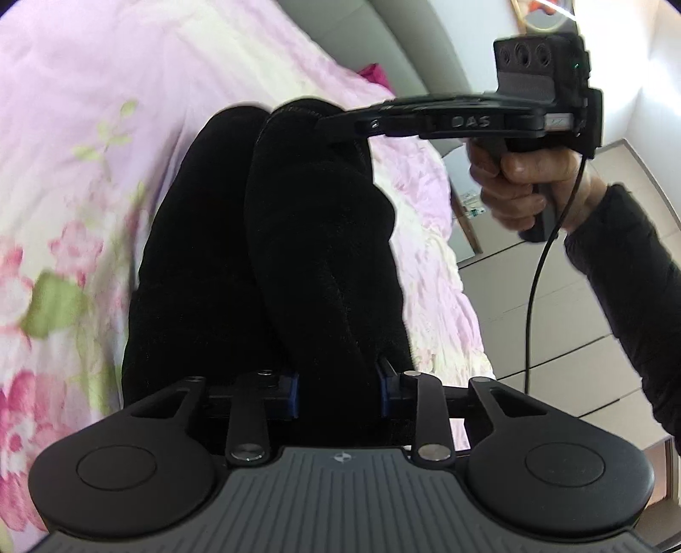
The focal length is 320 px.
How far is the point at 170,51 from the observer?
0.797 ft

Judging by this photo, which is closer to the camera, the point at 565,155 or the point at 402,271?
the point at 565,155

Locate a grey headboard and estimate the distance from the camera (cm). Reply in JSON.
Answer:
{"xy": [370, 38], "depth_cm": 88.7}

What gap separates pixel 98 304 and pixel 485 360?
0.946 m

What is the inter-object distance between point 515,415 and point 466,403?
0.056ft

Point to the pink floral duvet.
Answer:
(64, 127)

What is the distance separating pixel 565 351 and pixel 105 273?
6.939 feet

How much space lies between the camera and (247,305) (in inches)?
5.37

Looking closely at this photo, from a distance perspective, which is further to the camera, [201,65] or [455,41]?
[455,41]

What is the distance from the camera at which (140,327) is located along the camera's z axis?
128 mm

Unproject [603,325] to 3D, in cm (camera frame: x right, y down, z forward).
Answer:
(162.6, 26.8, 142.0)

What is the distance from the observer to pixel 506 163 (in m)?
0.166

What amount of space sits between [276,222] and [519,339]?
6.576 ft

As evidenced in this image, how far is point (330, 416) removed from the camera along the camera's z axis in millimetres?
109

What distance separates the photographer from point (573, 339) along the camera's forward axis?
5.001 feet

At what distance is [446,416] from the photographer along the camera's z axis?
73 mm

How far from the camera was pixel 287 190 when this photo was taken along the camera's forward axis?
0.150 m

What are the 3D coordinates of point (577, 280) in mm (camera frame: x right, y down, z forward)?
(1498, -12, 1571)

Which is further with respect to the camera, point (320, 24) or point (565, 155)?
point (320, 24)
